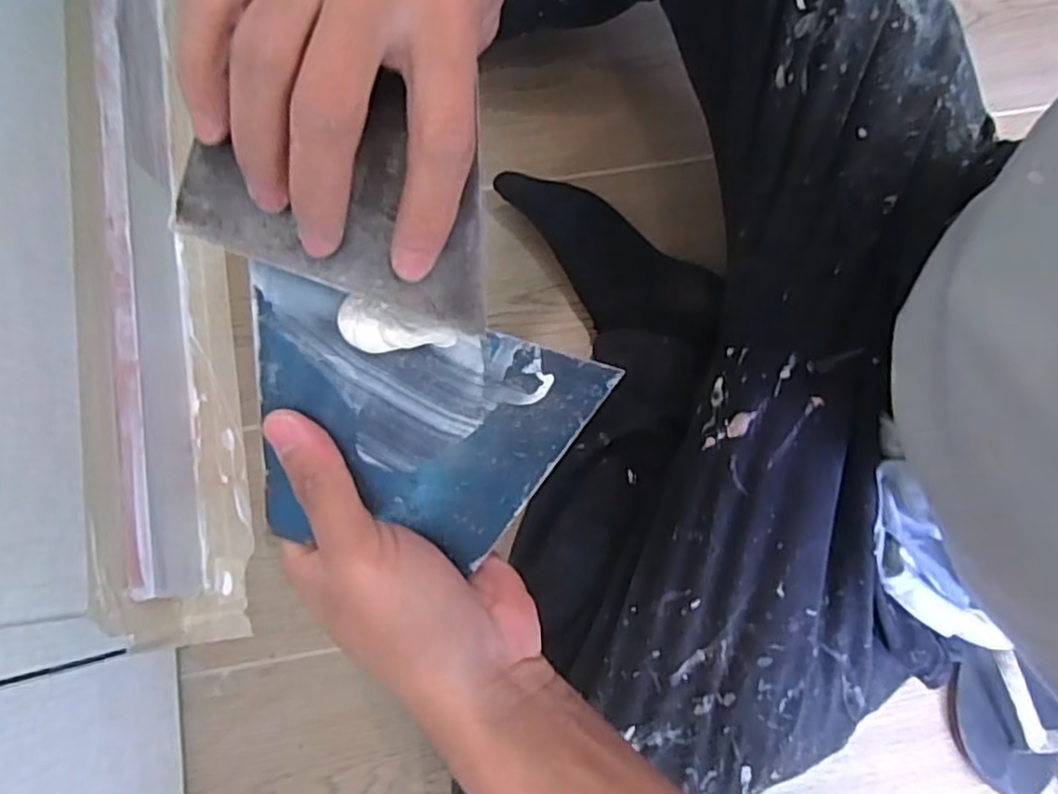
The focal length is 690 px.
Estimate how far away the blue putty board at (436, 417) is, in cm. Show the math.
Edge pixels: (251, 272), (621, 377)
Real size ≈ 14.8 cm
Size in the image = √((621 - 251)² + (377 - 272)²) = 385 px
Depth = focal length × real size / size in the image = 690 × 14.8 / 385 = 26.5 cm
